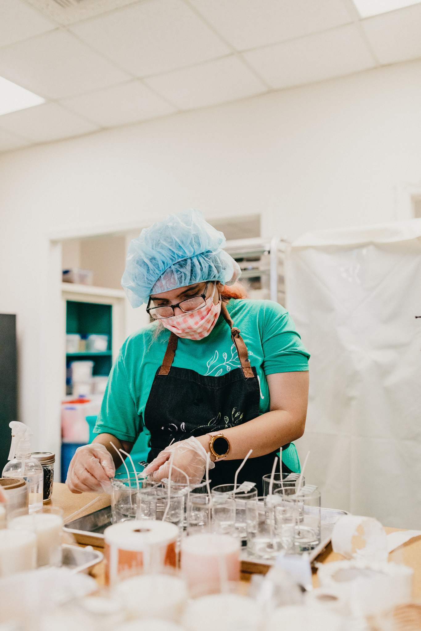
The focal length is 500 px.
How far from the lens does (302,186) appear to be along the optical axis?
2945 millimetres

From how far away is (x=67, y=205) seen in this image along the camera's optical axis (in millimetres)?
3746

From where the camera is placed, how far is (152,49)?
2.60m

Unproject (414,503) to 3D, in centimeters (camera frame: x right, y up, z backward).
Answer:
(89, -82, -216)

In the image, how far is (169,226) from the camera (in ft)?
5.13

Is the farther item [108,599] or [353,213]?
[353,213]

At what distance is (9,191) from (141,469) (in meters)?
2.87

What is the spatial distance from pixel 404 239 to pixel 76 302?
11.5 ft

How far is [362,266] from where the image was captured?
2.30 metres

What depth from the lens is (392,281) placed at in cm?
223

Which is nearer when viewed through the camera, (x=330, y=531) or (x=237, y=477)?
(x=330, y=531)

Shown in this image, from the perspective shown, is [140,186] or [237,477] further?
[140,186]

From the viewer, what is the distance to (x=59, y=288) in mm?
3906

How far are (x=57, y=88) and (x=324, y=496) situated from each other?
8.99ft

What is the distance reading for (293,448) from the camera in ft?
5.63

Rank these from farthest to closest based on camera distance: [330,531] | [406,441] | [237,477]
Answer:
1. [406,441]
2. [237,477]
3. [330,531]

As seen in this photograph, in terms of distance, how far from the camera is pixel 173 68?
2.79m

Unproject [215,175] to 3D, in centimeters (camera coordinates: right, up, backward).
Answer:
(3, 91, -321)

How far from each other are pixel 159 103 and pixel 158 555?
3.00 metres

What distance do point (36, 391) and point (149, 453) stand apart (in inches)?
95.8

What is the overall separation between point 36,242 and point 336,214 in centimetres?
232

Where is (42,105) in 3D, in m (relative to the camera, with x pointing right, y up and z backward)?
(-1.09, 1.36, -3.22)

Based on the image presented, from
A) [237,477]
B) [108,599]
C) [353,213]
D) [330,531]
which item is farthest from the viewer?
[353,213]
